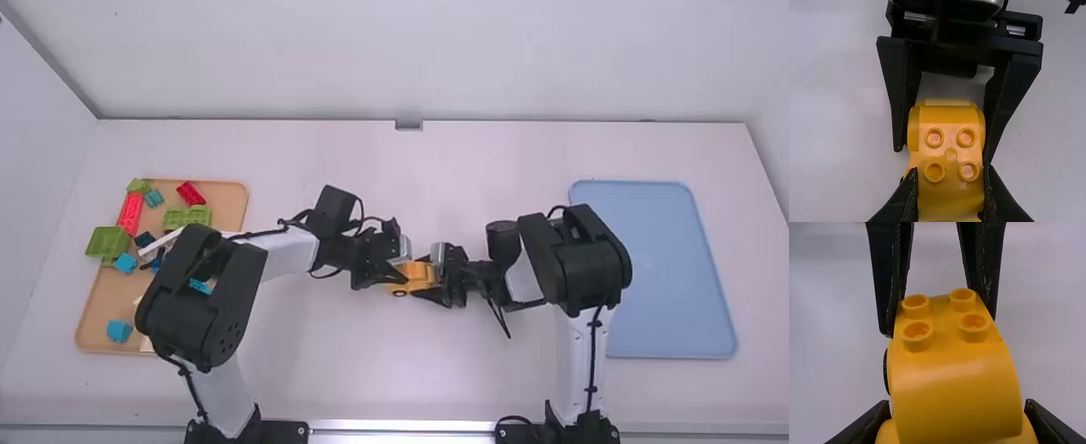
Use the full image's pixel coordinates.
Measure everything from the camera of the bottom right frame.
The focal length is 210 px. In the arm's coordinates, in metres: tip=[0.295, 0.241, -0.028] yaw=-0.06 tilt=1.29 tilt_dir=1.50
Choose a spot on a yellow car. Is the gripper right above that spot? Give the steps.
Yellow car: at (951, 371)
Spot straight below the gripper: (958, 411)
Offset right in the picture ~ -0.002 m
Offset up in the picture ~ -0.011 m (measured parallel to the ground, though from here the point appears above the landing spot)
Picture right, in the arm's axes = (cos(yaw), sin(yaw)) = (cos(-0.06), sin(-0.06)) = (0.998, -0.060)
Picture up, in the arm's axes = (-sin(yaw), cos(yaw)) = (0.060, 0.998)
Move = offset right * picture right + offset up * picture up = -0.002 * (0.998, -0.060) + (-0.011) * (0.060, 0.998) = (-0.003, -0.011) m
Goal = tip + move = (0.295, 0.241) + (-0.003, -0.011) = (0.292, 0.230) m
Distance to move = sqrt((-0.003)**2 + (-0.011)**2) = 0.011 m
Lined up (within 0.02 m)? 0.011 < 0.02, so yes
